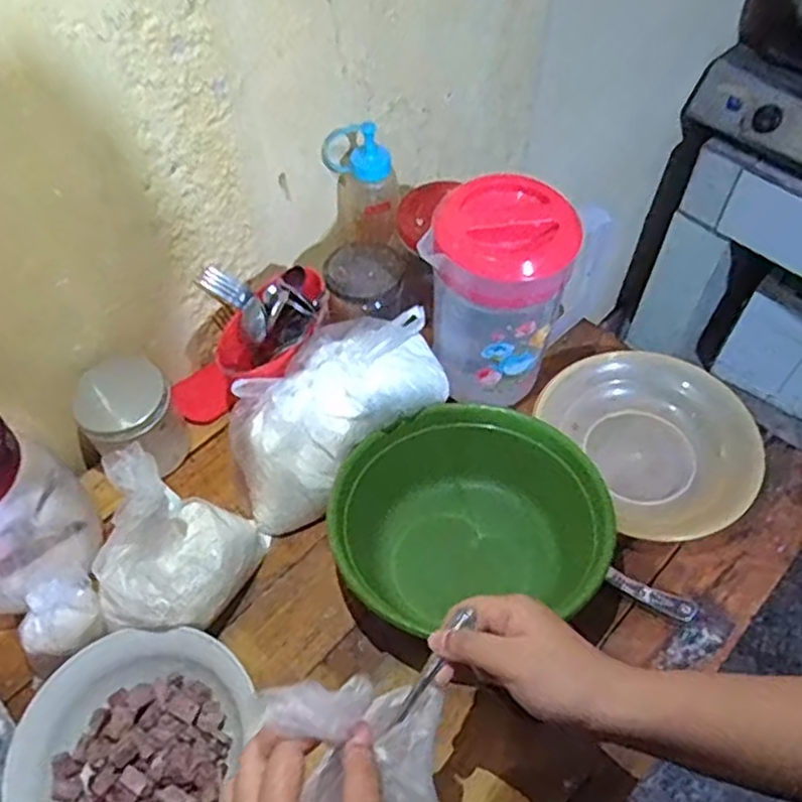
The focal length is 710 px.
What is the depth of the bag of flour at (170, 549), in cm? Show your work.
Edge pixels: (135, 442), (135, 628)
Physical size: about 15.4 cm
Size in pixels = 628 - 442 = 186 px
Distance from the camera = focal length * physical size / size in pixels = 710 * 15.4 / 186 = 58.8 cm
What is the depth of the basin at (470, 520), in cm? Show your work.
Edge pixels: (326, 520), (616, 520)
Physical size: about 26.7 cm
Size in pixels = 616 - 326 = 290 px
Distance from the camera = focal length * physical size / size in pixels = 710 * 26.7 / 290 = 65.4 cm
